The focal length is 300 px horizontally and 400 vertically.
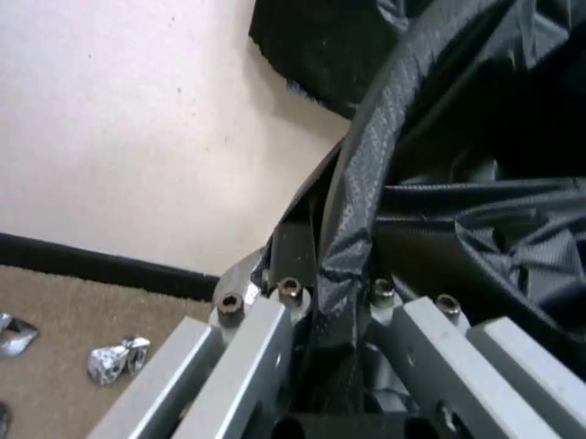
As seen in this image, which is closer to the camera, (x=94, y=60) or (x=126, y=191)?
(x=94, y=60)

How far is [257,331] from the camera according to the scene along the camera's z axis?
82 millimetres

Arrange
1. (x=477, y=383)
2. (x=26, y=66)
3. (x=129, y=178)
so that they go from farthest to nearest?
1. (x=129, y=178)
2. (x=26, y=66)
3. (x=477, y=383)

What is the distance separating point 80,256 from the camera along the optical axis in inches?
21.46

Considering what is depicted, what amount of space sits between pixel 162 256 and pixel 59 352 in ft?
0.632

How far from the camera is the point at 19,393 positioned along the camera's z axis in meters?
0.440

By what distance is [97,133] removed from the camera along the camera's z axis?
435 millimetres

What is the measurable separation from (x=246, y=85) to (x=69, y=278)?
1.442 feet

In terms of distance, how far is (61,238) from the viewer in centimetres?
52.6

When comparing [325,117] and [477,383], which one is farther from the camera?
[325,117]

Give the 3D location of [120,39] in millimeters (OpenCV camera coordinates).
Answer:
(-215, -171, 375)

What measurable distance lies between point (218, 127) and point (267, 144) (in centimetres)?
7.8

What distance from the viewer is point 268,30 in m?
0.355

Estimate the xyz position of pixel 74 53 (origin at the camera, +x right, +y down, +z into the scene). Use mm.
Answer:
(-275, -160, 377)

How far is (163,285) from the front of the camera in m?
0.603

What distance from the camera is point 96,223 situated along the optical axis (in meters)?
0.517

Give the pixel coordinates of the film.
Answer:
(336, 287)

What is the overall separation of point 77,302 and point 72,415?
0.503 ft
